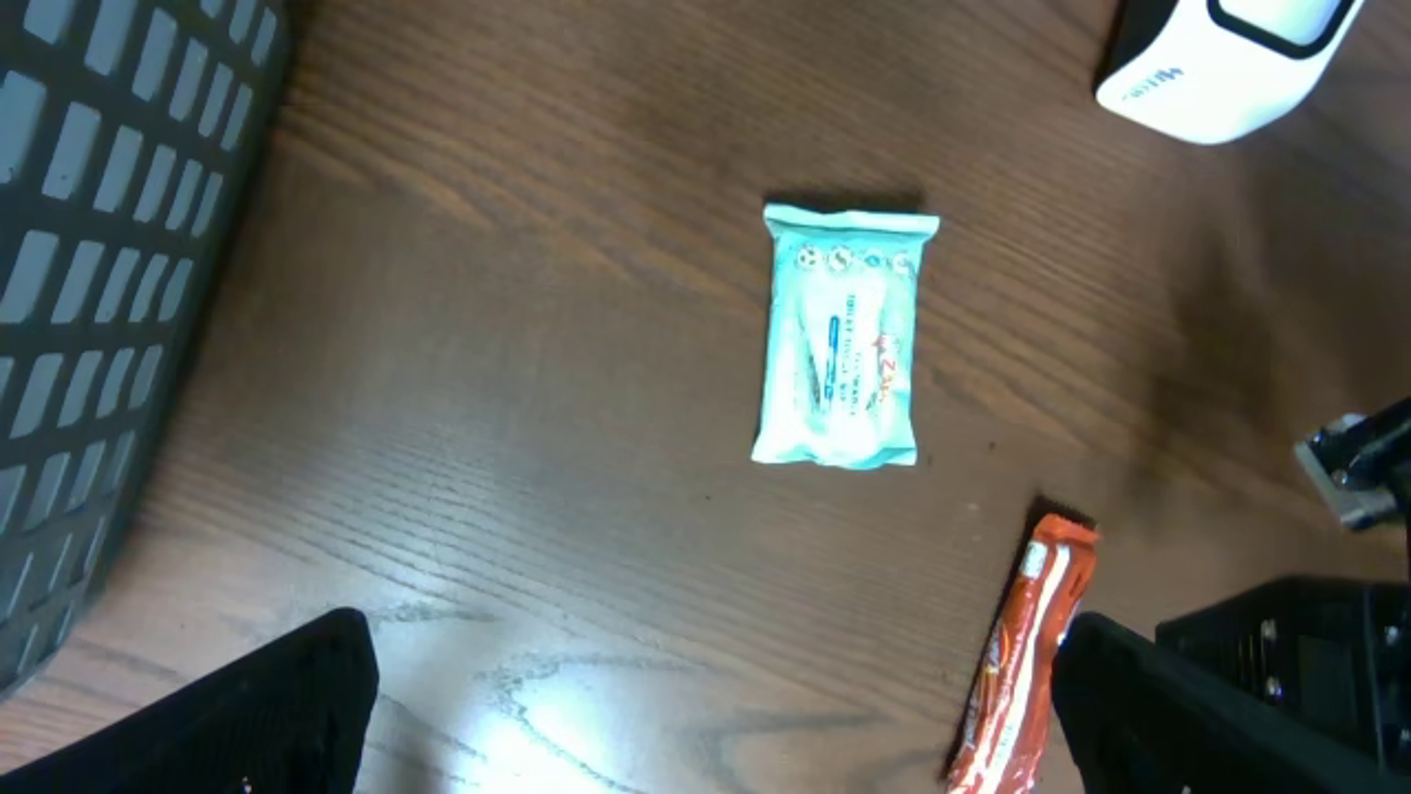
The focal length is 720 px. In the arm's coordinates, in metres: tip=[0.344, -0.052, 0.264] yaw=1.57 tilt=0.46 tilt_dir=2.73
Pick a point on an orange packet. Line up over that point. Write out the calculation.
Orange packet: pixel (1006, 715)
Going straight down, the gripper lands at: (600, 442)
Gap right in the image ≈ 0.231 m
Gap up in the image ≈ -0.158 m
Image right, in the arm's axes = (cos(yaw), sin(yaw)) = (cos(1.57), sin(1.57)) = (0.001, 1.000)
Image up, in the arm's axes = (-sin(yaw), cos(yaw)) = (-1.000, 0.001)
Move = gap right · image right + gap up · image up = 0.231 · (0.001, 1.000) + (-0.158) · (-1.000, 0.001) = (0.158, 0.231) m
New position = tip + move = (0.344, -0.052) + (0.158, 0.231) = (0.502, 0.179) m
Distance to move = √(0.158² + 0.231²) = 0.280 m
Lined up to begin with (within 0.02 m)? 0.280 ≥ 0.02, so no
